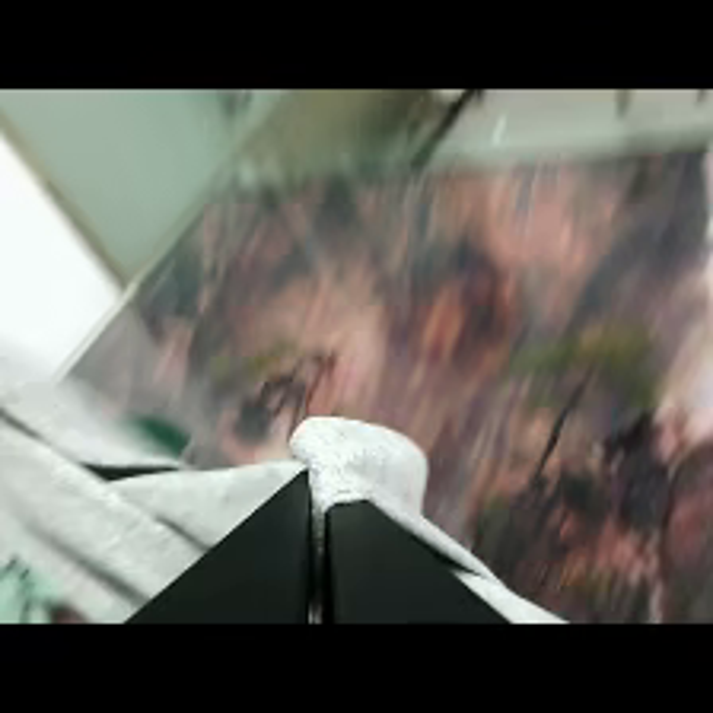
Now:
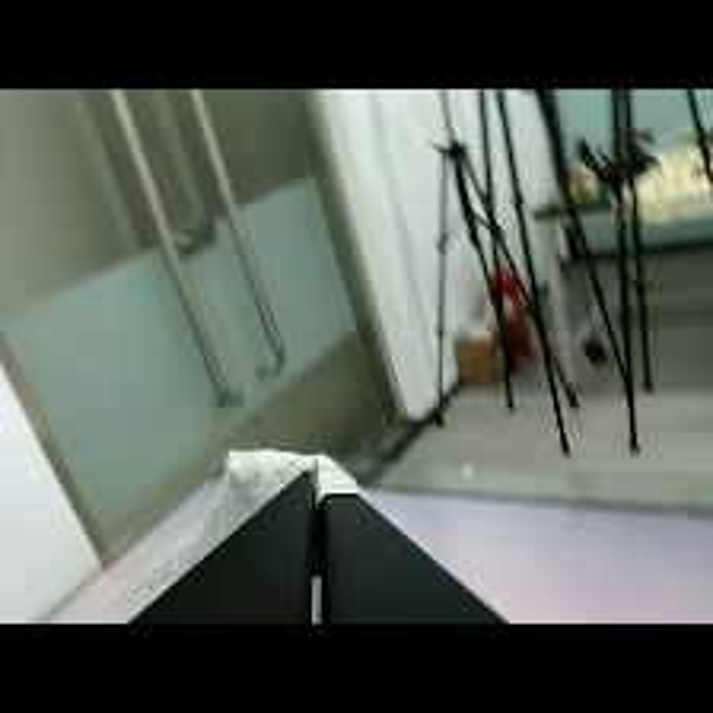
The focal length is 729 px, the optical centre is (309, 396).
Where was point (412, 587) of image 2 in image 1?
on the gripper
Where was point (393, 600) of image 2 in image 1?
on the gripper
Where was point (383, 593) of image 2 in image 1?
on the gripper
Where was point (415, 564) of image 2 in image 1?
on the gripper
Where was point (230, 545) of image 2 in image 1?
on the gripper
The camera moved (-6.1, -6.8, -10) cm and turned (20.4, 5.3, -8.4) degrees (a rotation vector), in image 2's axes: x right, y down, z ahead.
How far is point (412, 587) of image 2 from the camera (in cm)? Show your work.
In image 1: it moves with the camera, so can't triangulate
Depth by eye ~ 13.6 cm
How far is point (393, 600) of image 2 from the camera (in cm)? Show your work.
In image 1: it moves with the camera, so can't triangulate
Depth by eye ~ 13.1 cm
